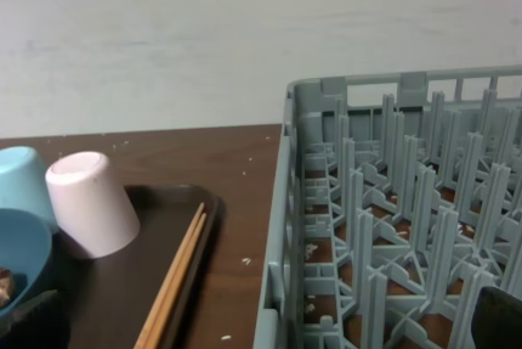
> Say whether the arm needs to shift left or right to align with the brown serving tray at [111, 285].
Left.
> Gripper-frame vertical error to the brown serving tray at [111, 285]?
Down: 15.4cm.
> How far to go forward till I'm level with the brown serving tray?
20.0cm.
